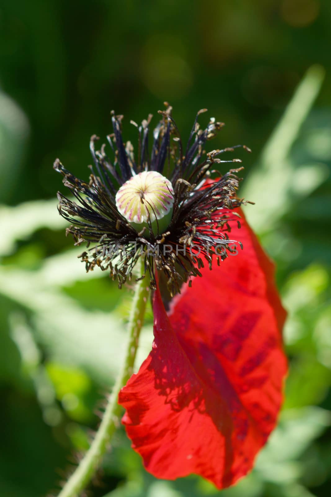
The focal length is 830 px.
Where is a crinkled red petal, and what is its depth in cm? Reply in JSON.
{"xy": [212, 372], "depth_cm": 15.4}
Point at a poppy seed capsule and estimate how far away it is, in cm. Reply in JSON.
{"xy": [146, 202], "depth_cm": 14.2}
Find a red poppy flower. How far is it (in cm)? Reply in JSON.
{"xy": [203, 320], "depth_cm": 15.8}
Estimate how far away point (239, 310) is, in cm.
16.2
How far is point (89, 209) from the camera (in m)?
0.148
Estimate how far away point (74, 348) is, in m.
0.199
